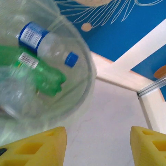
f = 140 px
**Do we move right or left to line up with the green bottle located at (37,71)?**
left

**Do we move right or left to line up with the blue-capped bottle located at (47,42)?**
left

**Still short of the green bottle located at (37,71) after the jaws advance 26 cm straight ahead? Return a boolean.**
false

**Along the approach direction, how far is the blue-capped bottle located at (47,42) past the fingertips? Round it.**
Roughly 8 in.

